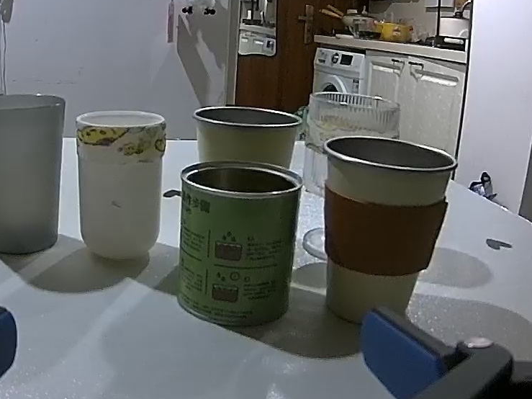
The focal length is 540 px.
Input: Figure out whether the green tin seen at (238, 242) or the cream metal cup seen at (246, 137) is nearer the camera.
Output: The green tin, by the look of it.
